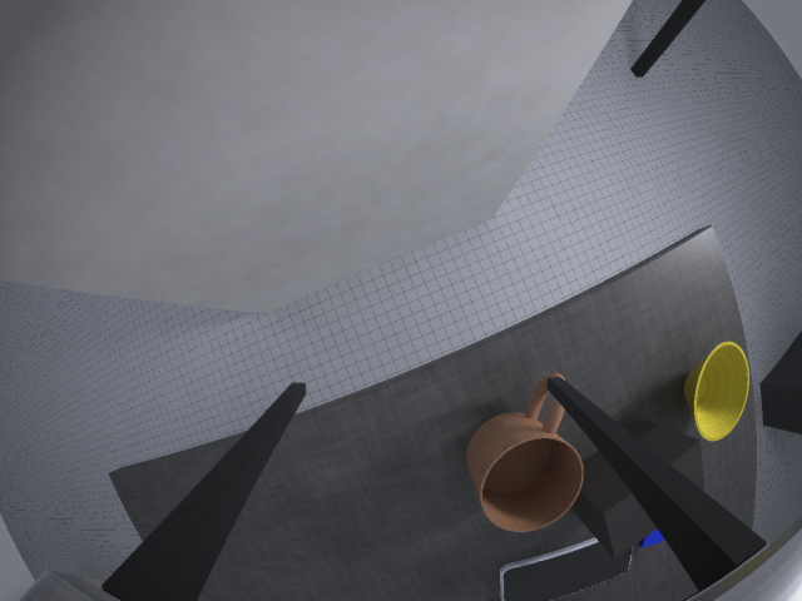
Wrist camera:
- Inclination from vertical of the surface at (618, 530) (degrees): 90
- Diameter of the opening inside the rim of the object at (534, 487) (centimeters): 6.9
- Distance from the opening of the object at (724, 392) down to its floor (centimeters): 4.1
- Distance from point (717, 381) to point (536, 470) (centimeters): 21.4
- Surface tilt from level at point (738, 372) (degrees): 56
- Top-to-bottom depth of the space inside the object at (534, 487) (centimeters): 5.9
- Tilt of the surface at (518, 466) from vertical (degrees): 90
